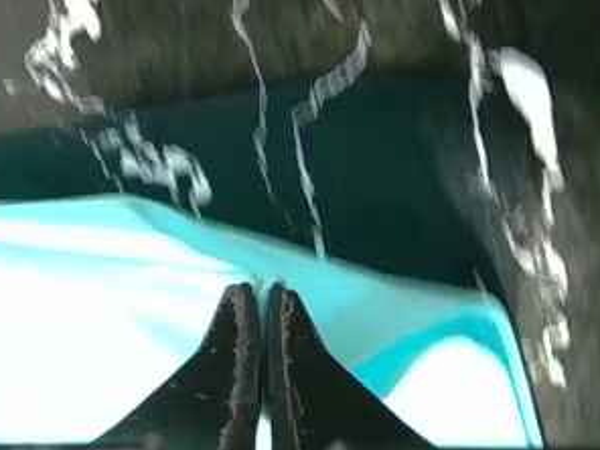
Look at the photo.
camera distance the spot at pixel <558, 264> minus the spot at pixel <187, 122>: -30 millimetres
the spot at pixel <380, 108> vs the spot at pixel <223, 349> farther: The spot at pixel <380, 108>
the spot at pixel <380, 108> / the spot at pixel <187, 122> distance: 58 millimetres
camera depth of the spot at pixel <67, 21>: 226 millimetres
